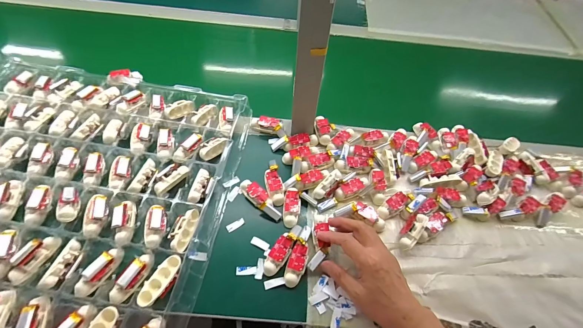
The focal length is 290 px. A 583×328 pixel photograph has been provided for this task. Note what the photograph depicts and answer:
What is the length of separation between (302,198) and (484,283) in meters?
0.28

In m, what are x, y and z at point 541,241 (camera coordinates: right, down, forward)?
(0.394, 0.122, 0.456)

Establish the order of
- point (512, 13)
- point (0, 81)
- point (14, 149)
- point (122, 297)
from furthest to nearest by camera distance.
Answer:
point (512, 13), point (0, 81), point (14, 149), point (122, 297)

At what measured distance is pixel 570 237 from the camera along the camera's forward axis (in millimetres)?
466

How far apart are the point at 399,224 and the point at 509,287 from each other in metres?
0.17

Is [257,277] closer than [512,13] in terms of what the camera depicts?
Yes

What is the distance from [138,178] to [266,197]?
0.637ft

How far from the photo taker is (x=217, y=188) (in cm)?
46.1

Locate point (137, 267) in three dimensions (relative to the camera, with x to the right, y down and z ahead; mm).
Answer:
(-196, 133, 369)

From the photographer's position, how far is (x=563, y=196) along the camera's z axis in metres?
0.50

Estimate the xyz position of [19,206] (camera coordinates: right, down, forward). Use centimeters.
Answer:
(-39.1, 6.1, 41.4)

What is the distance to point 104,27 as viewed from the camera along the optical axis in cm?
180.1

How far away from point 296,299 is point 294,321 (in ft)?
0.09

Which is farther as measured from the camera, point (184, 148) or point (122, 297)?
point (184, 148)

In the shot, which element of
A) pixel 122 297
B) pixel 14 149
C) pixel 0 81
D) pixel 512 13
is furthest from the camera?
pixel 512 13

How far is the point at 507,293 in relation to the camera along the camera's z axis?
407mm

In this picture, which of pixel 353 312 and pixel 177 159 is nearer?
pixel 353 312

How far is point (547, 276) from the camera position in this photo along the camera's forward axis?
427 mm

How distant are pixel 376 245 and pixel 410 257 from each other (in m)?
0.09

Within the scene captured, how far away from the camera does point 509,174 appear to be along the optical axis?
501 mm

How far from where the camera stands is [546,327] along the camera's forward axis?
38.8cm

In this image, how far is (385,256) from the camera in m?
0.36

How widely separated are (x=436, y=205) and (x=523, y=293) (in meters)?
0.16
